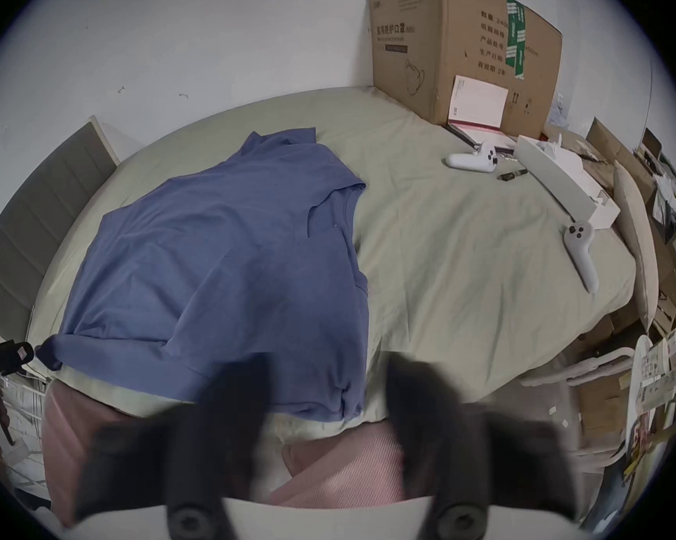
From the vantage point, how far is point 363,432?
15.8 centimetres

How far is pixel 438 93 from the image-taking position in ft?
1.405

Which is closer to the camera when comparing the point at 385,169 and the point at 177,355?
the point at 177,355

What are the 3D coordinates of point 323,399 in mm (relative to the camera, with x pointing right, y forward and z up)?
(-11, 162, -106)

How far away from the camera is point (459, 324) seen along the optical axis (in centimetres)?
20.1

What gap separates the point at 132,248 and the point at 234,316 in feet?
0.896

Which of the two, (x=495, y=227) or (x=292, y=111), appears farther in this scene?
(x=292, y=111)

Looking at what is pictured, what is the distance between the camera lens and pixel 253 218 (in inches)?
11.16

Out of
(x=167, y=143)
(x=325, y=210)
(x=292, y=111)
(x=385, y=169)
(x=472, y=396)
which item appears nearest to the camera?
(x=472, y=396)

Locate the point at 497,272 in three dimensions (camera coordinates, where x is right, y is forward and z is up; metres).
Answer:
(0.200, 0.231, -0.004)

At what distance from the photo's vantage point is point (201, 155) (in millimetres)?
476

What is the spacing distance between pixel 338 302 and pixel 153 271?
27.1 centimetres

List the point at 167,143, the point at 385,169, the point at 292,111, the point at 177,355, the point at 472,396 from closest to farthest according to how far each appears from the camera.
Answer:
the point at 472,396 < the point at 177,355 < the point at 385,169 < the point at 292,111 < the point at 167,143

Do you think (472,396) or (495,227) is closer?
(472,396)

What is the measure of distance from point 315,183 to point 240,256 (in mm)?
165

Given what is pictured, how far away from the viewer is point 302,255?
0.248 m

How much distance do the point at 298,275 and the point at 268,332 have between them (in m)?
0.067

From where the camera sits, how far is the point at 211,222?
0.287 meters

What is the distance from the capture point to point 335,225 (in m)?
0.278

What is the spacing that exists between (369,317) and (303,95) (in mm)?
969

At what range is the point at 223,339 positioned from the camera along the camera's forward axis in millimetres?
203

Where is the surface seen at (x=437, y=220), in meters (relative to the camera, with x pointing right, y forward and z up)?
(0.138, 0.281, 0.067)

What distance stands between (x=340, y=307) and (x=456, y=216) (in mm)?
219
